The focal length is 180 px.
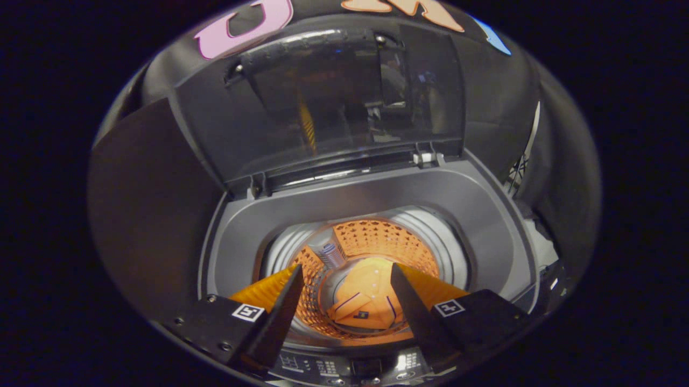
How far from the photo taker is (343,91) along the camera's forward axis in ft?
0.526

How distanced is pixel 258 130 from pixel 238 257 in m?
0.188

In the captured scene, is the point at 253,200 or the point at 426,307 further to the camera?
the point at 253,200

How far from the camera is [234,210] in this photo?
0.659 feet

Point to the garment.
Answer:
(364, 298)

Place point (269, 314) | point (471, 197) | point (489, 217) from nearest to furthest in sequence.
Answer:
point (269, 314), point (489, 217), point (471, 197)

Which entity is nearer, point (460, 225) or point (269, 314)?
point (269, 314)

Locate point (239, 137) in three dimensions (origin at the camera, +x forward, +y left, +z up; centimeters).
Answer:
(19.0, 14.5, 9.8)

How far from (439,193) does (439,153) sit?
0.060m

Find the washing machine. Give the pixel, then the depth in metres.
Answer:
(484,215), 0.158 metres

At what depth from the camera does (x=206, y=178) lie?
0.203m

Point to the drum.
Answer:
[377, 238]

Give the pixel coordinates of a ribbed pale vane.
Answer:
[331, 253]

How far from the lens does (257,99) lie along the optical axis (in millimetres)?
155

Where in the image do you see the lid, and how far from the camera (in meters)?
(333, 108), 0.177 meters

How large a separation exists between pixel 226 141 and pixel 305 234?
0.195 metres

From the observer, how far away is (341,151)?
0.699 ft

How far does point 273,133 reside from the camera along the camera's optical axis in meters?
0.194

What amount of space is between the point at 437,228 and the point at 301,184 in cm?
20.0

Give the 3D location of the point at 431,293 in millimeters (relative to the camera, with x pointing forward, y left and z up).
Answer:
(86, -52, -66)

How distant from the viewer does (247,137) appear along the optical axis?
193 millimetres

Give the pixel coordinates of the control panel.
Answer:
[355,368]

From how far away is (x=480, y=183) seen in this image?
0.161 meters
